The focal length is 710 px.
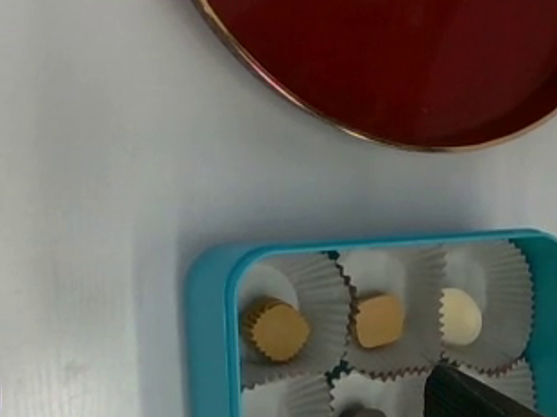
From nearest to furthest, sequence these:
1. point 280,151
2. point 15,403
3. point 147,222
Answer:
1. point 15,403
2. point 147,222
3. point 280,151

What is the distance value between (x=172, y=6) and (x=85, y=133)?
7.3 cm

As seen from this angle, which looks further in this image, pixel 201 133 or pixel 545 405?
pixel 545 405

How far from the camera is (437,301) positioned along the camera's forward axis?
36.2 cm

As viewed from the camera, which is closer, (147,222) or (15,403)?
(15,403)

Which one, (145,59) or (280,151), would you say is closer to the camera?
(145,59)

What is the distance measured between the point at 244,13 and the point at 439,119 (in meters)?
0.120

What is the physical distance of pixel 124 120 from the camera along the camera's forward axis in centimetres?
32.1

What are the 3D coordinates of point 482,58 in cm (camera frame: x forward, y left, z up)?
(40.2, -11.0, 8.0)

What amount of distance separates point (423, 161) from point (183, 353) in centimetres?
16.5

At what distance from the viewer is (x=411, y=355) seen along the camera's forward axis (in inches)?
14.11

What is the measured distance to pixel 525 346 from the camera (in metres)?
0.378

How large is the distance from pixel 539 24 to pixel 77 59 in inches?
10.24

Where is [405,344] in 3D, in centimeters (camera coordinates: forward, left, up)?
(36.4, -6.5, -7.1)

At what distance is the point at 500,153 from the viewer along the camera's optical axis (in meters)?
0.412

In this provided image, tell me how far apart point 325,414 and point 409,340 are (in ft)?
0.214

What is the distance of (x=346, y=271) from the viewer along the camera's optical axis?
36.1cm

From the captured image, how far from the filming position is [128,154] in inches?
12.66

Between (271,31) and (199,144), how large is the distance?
6.4 centimetres

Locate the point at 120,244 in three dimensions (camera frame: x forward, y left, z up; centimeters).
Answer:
(31.8, 7.2, -1.6)

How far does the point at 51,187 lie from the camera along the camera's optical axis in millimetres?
306

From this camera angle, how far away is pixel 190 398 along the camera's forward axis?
1.071ft

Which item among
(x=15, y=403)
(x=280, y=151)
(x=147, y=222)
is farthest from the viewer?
(x=280, y=151)
